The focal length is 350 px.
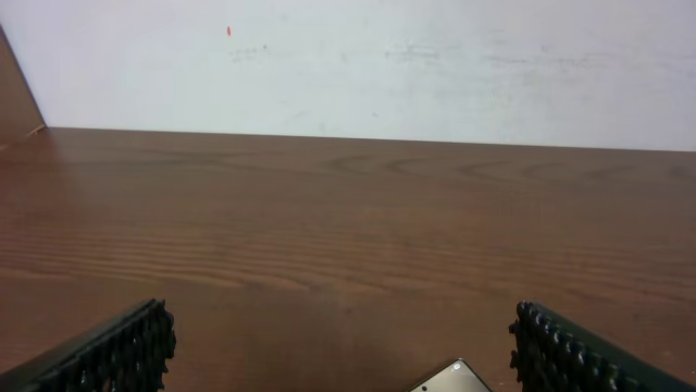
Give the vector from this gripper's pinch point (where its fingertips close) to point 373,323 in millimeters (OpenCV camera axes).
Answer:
(20, 71, 196)

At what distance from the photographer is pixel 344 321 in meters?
0.291

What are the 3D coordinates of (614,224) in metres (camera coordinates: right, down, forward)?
(0.320, 0.034, 0.423)

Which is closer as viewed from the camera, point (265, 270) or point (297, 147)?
point (265, 270)

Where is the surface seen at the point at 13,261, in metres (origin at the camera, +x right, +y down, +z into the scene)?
(-0.323, 0.062, 0.335)

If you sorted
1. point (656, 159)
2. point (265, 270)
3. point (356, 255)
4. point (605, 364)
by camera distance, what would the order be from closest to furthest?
1. point (605, 364)
2. point (265, 270)
3. point (356, 255)
4. point (656, 159)

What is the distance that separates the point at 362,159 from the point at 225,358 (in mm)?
356

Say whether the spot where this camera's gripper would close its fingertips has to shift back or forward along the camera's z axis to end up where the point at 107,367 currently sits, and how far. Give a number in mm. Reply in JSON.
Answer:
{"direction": "back", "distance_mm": 24}

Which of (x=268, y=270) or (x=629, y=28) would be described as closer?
(x=268, y=270)

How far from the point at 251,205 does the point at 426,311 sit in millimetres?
243

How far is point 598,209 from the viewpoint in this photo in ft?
1.478

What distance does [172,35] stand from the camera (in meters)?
0.533

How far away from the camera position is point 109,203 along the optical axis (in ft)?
1.389

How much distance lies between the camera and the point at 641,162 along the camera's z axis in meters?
0.578

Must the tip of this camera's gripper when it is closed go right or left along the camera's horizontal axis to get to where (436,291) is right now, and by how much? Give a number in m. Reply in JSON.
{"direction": "right", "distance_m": 0.080}

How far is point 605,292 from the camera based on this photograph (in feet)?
1.080

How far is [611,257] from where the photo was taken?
37.2 cm

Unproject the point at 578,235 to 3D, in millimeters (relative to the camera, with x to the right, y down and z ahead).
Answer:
(260, 45, 402)

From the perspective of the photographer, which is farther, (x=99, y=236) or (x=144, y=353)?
(x=99, y=236)

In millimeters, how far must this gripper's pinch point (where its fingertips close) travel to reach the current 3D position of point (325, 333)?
202

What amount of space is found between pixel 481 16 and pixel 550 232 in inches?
12.91

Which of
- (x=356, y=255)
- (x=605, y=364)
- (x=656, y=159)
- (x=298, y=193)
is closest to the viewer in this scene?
(x=605, y=364)

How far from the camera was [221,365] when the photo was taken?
255 mm

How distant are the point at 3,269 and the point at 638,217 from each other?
0.695m

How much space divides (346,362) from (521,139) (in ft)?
1.684

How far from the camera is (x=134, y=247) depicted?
0.359 metres

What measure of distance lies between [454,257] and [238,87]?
0.428m
